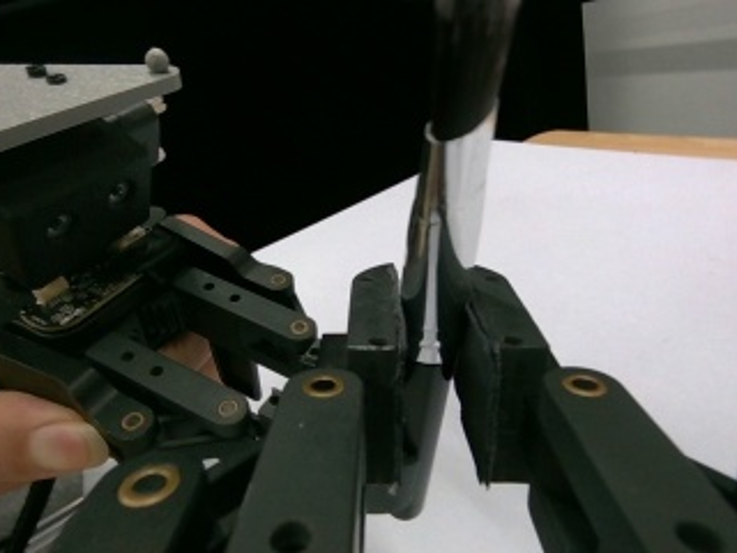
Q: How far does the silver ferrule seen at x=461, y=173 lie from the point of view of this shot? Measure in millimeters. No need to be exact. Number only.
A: 72
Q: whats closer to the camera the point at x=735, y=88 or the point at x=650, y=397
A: point at x=650, y=397
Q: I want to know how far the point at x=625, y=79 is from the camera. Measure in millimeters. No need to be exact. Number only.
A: 1506
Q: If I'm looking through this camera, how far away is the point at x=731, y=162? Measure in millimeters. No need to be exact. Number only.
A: 381
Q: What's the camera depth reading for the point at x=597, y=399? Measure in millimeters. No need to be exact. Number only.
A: 65
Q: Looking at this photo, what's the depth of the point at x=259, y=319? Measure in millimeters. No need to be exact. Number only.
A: 148
